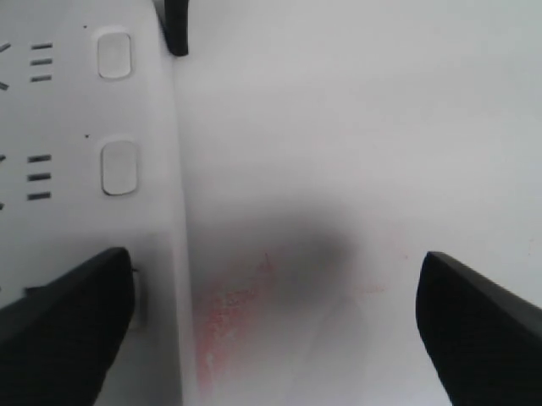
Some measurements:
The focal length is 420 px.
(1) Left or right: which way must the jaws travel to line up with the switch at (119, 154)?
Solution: left
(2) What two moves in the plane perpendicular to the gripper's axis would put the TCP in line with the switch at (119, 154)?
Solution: 4.8 cm to the left, then 3.7 cm up
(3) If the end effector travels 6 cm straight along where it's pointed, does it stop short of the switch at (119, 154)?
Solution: no
